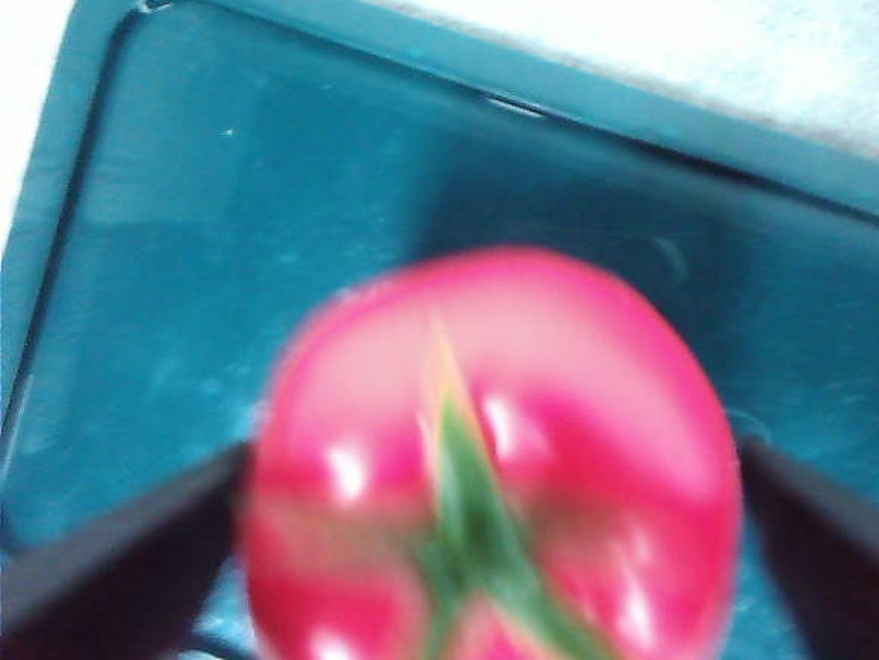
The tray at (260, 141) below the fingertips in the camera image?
no
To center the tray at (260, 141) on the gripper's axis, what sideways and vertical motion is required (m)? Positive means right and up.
[-0.053, 0.049]
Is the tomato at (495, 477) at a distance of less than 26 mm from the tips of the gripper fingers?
no
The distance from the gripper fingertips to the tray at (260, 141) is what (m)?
0.088
